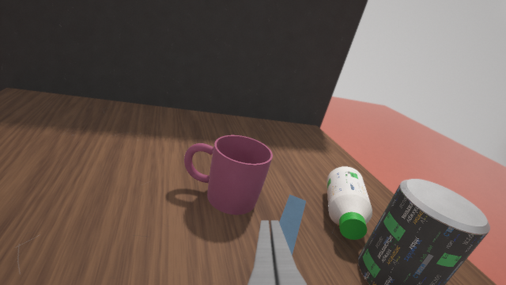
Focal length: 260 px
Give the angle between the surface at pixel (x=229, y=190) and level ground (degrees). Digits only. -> 87
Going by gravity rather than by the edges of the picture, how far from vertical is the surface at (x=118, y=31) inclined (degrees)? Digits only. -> 0
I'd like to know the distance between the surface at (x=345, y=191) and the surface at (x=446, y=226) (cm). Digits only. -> 13
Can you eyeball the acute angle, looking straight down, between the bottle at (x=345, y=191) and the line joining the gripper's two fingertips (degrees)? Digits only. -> 78
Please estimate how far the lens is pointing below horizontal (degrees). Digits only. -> 25
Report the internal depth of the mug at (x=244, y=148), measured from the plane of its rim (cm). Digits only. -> 7
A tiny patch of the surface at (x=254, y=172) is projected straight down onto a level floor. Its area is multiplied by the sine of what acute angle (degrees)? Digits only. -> 1
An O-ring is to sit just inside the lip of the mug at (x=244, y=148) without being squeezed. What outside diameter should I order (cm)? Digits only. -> 7
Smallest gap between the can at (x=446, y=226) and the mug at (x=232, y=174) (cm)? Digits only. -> 13
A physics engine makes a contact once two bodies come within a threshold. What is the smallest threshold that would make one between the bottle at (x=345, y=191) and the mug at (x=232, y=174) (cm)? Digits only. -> 9
